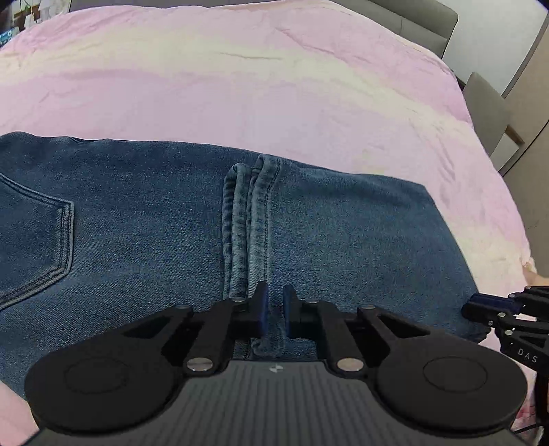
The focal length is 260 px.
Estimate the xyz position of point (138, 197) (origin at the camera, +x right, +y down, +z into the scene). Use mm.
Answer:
(-111, -26, 185)

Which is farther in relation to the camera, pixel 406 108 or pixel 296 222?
pixel 406 108

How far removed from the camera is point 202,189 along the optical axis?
7.92 inches

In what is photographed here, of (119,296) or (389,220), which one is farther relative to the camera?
(389,220)

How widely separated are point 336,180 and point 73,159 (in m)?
0.262

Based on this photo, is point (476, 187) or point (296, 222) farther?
point (476, 187)

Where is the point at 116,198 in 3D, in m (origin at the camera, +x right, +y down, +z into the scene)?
(-0.130, -0.025, 0.179)

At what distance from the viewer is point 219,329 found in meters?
0.081

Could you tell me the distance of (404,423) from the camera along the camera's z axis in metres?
0.038

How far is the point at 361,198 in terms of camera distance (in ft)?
0.772

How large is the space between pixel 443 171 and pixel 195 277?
1.610 feet

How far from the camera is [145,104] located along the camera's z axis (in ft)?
0.935

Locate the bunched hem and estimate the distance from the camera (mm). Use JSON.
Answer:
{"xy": [247, 219], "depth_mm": 191}

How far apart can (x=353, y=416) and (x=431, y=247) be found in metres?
0.242

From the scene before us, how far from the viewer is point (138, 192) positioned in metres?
0.187

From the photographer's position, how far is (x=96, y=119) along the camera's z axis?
0.247 meters

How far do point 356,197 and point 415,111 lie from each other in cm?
51.3

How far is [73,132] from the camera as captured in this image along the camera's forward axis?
227 mm
